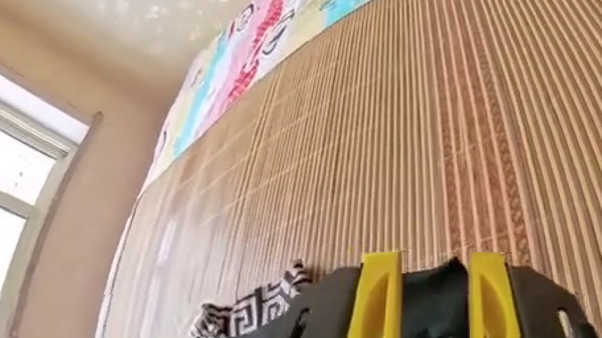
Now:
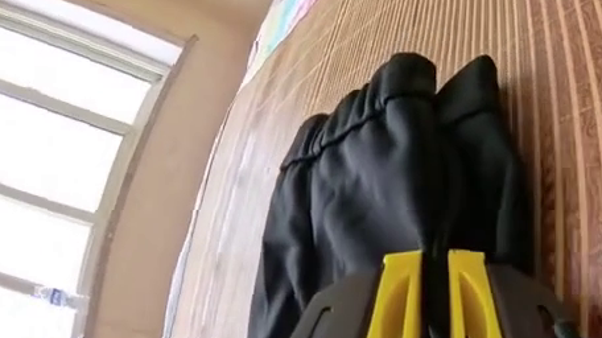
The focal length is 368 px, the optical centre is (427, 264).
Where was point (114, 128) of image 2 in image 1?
[17, 209]
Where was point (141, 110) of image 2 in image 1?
[45, 191]
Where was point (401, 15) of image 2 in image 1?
[325, 173]
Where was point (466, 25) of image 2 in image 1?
[395, 216]
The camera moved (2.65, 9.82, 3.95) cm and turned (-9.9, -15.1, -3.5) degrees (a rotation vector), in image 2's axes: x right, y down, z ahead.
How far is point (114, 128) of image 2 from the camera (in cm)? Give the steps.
Same point in image 1: (17, 209)
Lens distortion: too large to triangulate
Estimated depth ≈ 127.0 cm
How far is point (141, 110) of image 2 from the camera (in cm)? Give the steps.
Same point in image 1: (45, 191)
Lens distortion: too large to triangulate
Estimated depth ≈ 134.4 cm
